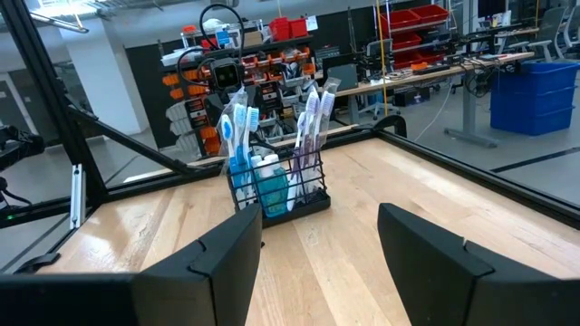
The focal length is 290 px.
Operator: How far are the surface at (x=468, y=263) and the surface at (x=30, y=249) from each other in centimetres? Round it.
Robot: Estimated: 74cm.
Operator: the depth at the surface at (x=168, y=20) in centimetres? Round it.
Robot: The camera is 429cm from the surface at (x=168, y=20).
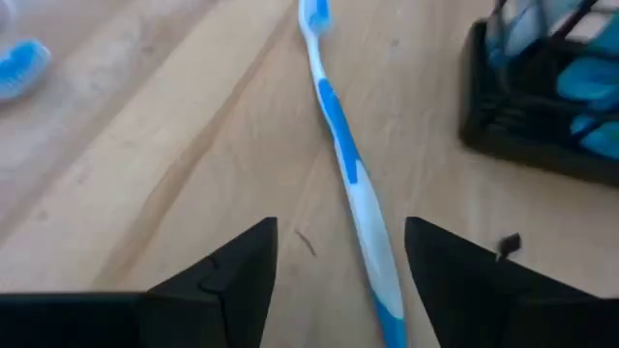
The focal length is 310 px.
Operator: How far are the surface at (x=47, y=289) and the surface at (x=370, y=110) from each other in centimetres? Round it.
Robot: Estimated: 15cm.
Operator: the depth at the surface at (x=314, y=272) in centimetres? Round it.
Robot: The camera is 11cm from the surface at (x=314, y=272).
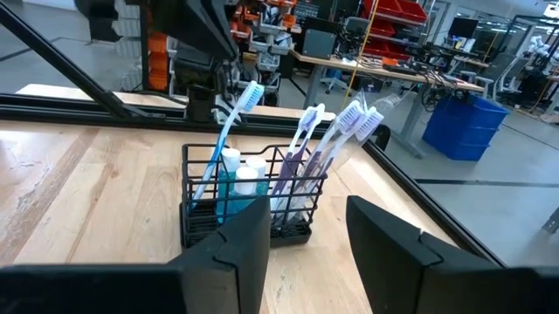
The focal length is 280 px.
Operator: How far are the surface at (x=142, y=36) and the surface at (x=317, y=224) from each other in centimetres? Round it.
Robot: Estimated: 239cm.
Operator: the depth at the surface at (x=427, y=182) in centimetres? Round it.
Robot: The camera is 245cm from the surface at (x=427, y=182).
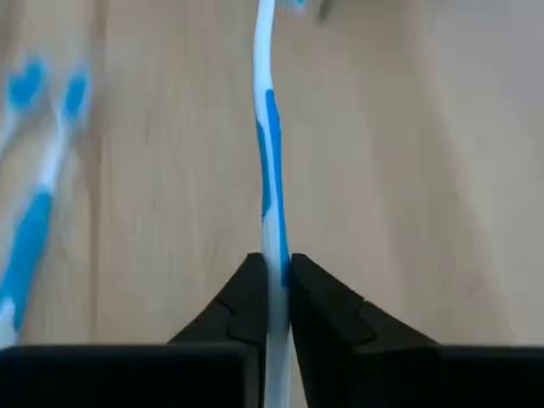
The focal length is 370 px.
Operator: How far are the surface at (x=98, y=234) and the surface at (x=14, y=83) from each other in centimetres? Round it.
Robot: Estimated: 9cm.
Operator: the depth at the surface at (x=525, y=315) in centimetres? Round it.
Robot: The camera is 18cm from the surface at (x=525, y=315).
